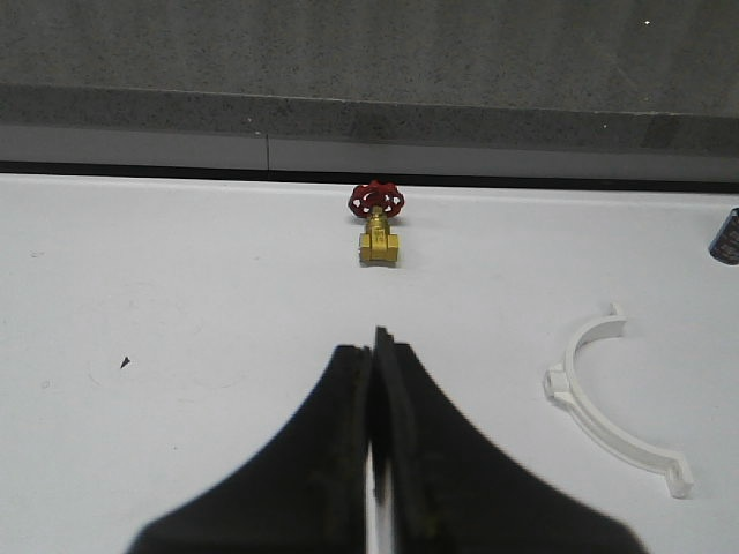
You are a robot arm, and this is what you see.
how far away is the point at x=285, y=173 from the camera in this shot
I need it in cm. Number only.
59.1
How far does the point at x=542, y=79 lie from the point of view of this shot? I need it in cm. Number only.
57.7
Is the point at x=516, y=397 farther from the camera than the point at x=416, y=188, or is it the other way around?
point at x=416, y=188
